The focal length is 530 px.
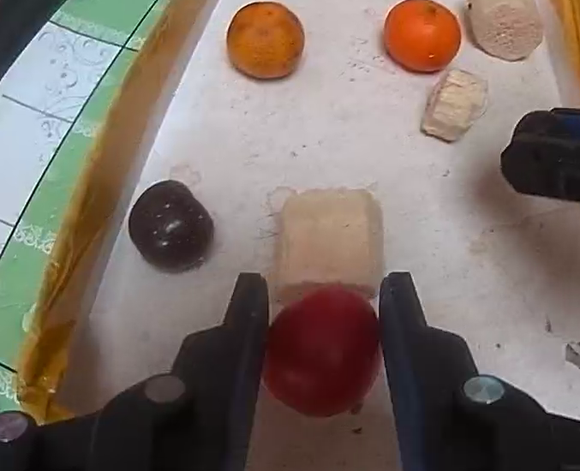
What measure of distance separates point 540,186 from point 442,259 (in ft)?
0.16

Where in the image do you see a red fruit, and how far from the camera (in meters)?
(323,351), 0.116 meters

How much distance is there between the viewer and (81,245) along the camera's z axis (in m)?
0.14

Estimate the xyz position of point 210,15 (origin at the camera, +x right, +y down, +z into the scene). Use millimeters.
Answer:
(-37, -99, 223)

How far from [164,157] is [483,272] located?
12.5cm

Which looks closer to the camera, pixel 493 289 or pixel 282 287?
pixel 282 287

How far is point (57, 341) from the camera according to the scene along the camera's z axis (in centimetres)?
12.7

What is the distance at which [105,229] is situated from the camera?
0.16 meters

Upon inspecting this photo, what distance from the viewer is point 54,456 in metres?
0.07

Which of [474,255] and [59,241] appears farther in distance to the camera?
[474,255]

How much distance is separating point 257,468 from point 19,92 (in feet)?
0.55

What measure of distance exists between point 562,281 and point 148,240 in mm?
153

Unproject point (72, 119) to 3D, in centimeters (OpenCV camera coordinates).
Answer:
(-8.7, -4.3, 19.2)

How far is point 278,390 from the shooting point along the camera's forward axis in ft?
0.41

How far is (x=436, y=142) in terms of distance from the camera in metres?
0.21

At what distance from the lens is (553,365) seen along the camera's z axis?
170 mm

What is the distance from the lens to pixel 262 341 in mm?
105

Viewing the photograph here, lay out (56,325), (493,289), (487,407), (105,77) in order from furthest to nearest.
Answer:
1. (105,77)
2. (493,289)
3. (56,325)
4. (487,407)
